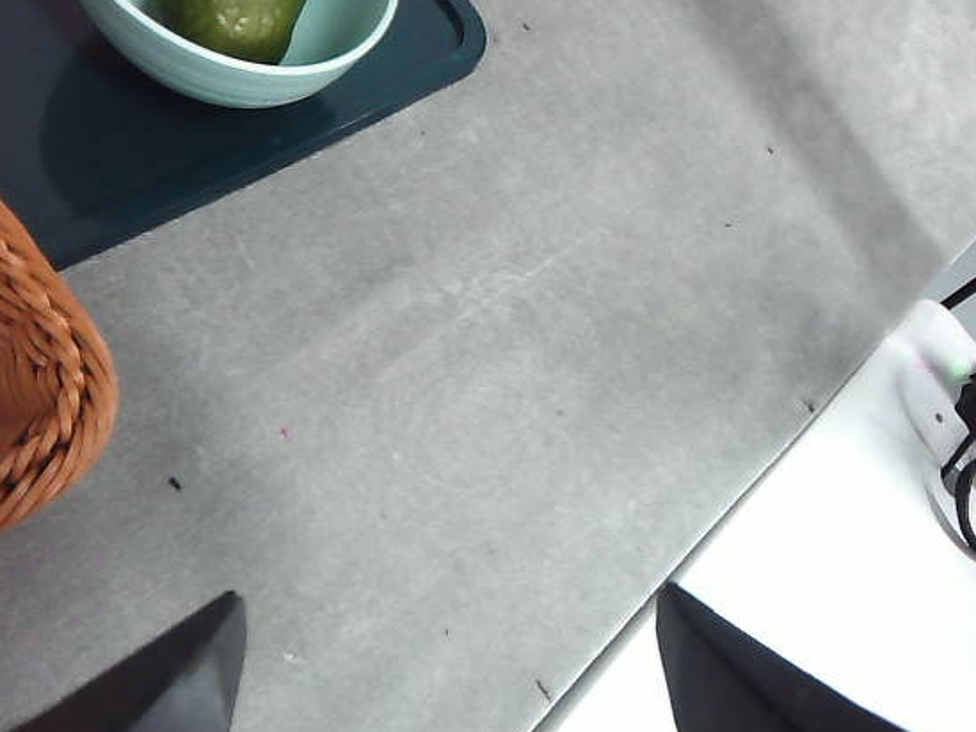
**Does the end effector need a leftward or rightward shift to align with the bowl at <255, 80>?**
Left

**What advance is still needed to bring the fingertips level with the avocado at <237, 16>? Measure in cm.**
~22.6 centimetres

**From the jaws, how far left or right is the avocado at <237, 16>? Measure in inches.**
Left 3.2 inches

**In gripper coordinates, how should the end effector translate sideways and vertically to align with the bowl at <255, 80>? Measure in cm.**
Left 7.1 centimetres, then up 8.2 centimetres

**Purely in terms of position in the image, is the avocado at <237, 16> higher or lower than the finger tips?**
Higher

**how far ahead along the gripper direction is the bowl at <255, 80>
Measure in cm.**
~20.4 centimetres

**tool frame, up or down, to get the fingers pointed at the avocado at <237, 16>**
Up

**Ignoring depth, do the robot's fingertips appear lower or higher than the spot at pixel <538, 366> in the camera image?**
Lower

